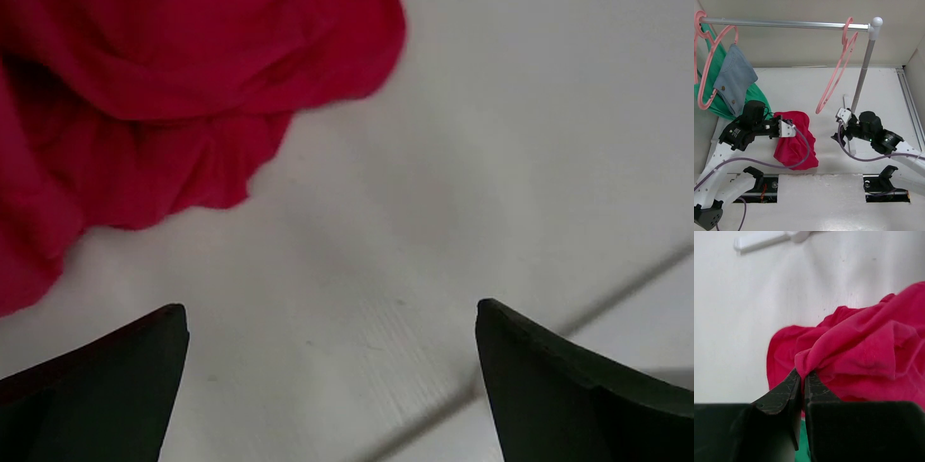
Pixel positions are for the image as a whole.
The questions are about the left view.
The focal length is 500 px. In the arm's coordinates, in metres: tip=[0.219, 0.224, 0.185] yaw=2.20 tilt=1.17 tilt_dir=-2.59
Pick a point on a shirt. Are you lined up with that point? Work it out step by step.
Shirt: pixel (131, 68)
Spot straight below the gripper: (295, 356)
Offset right in the image: about -0.092 m
Offset up in the image: about 0.140 m
Image right, in the arm's axes = (cos(yaw), sin(yaw)) = (cos(2.20), sin(2.20)) = (-0.589, 0.808)
Image up, in the arm's axes = (-sin(yaw), cos(yaw)) = (-0.808, -0.589)
Move = offset right * image right + offset up * image up = -0.092 * (-0.589, 0.808) + 0.140 * (-0.808, -0.589) = (-0.059, -0.157) m
Goal = tip + move = (0.219, 0.224) + (-0.059, -0.157) = (0.160, 0.067) m
Distance to move = sqrt((-0.059)^2 + (-0.157)^2) = 0.168 m
Lined up (within 0.02 m)? 0.168 >= 0.02, so no
